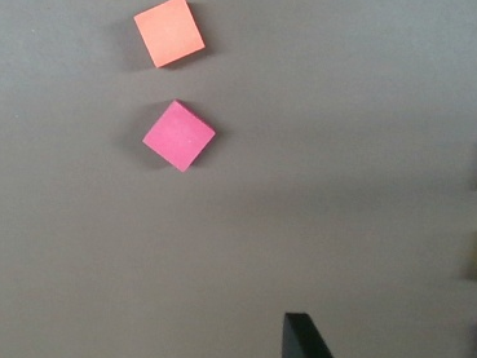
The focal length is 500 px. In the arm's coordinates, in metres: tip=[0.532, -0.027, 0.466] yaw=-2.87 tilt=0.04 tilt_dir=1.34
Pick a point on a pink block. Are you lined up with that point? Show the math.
Pink block: pixel (180, 136)
Going straight down, the gripper lands at: (166, 160)
Error right in the picture ≈ 0.017 m
Error up in the picture ≈ 0.027 m
Picture right, in the arm's axes = (cos(yaw), sin(yaw)) = (cos(-2.87), sin(-2.87)) = (-0.963, -0.268)
Picture up, in the arm's axes = (-sin(yaw), cos(yaw)) = (0.268, -0.963)
Move = error right × picture right + error up × picture up = 0.017 × (-0.963, -0.268) + 0.027 × (0.268, -0.963) = (-0.009, -0.031) m
New position = tip + move = (0.532, -0.027) + (-0.009, -0.031) = (0.523, -0.058) m
Distance to move = √((-0.009)² + (-0.031)²) = 0.032 m
Lined up (within 0.02 m)? 0.032 ≥ 0.02, so no
